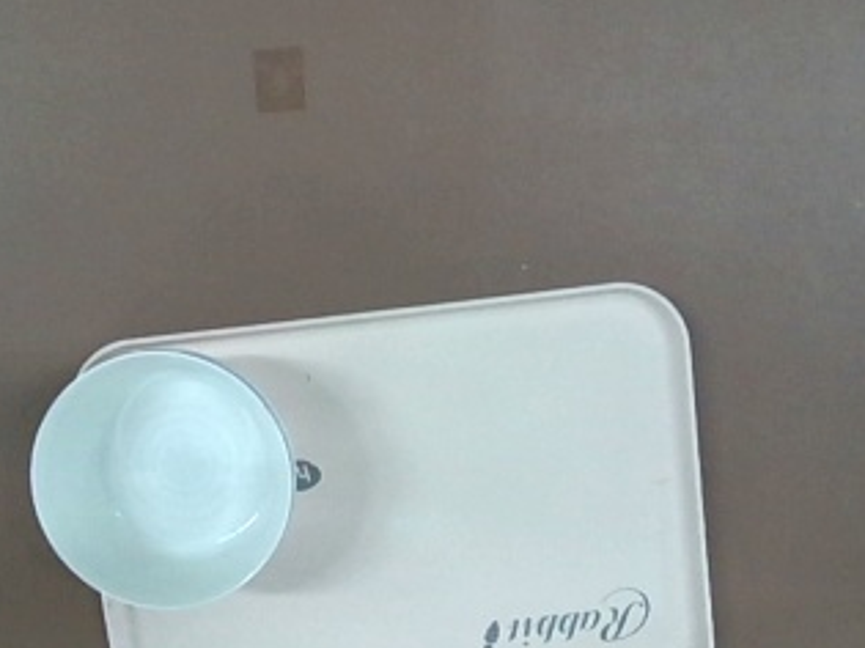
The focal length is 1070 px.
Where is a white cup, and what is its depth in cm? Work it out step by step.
Position in the image: (168, 473)
Edge pixels: (70, 385), (256, 572)
Size in pixels = √((256 - 70)² + (572 - 385)²) = 264 px
Actual size ≈ 12.1 cm
Distance from the camera = focal length × actual size / size in pixels = 1070 × 12.1 / 264 = 49.0 cm
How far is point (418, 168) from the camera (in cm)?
51.8
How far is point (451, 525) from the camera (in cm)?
54.0
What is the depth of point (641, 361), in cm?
52.6
